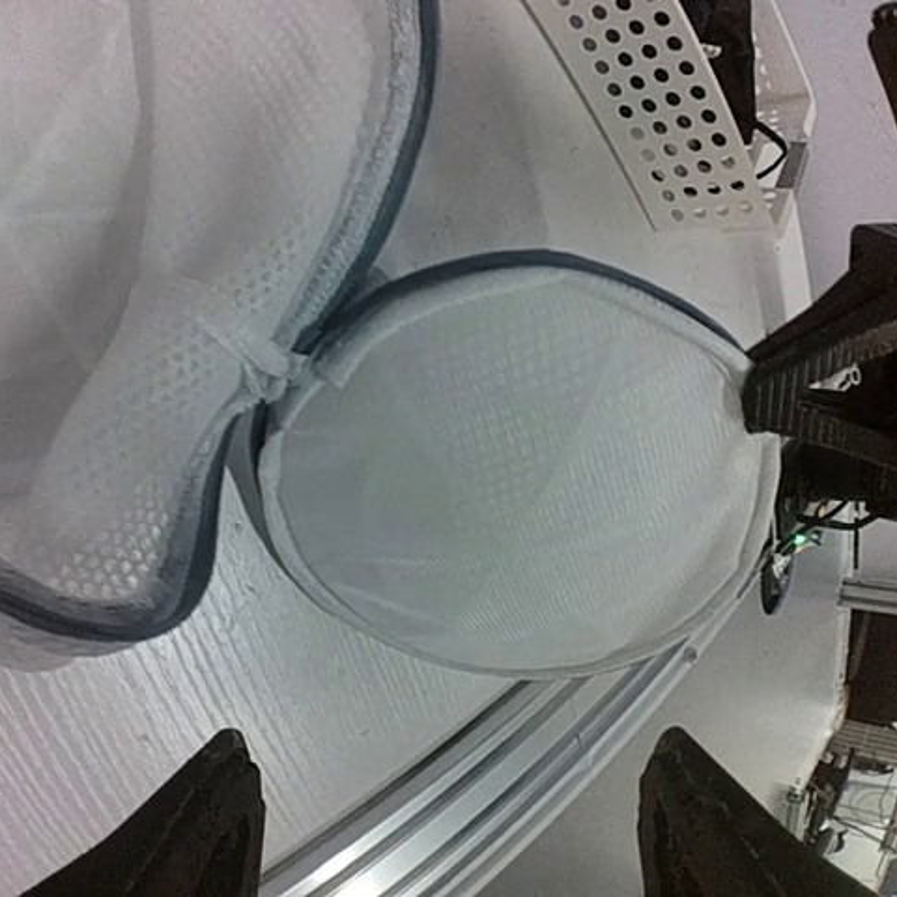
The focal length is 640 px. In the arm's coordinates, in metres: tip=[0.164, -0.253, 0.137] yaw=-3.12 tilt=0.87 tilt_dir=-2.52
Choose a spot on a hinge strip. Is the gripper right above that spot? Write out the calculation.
Hinge strip: at (260, 376)
Spot straight below the gripper: (180, 610)
Gap right in the picture ≈ 0.004 m
Gap up in the picture ≈ 0.067 m
Picture right, in the arm's axes = (cos(yaw), sin(yaw)) = (cos(-3.12), sin(-3.12)) = (-1.000, -0.022)
Picture up, in the arm's axes = (-sin(yaw), cos(yaw)) = (0.022, -1.000)
Move = gap right × picture right + gap up × picture up = 0.004 × (-1.000, -0.022) + 0.067 × (0.022, -1.000) = (-0.003, -0.067) m
New position = tip + move = (0.164, -0.253) + (-0.003, -0.067) = (0.161, -0.320) m
Length of the move = √((-0.003)² + (-0.067)²) = 0.067 m
Lined up (within 0.02 m)? 0.067 ≥ 0.02, so no
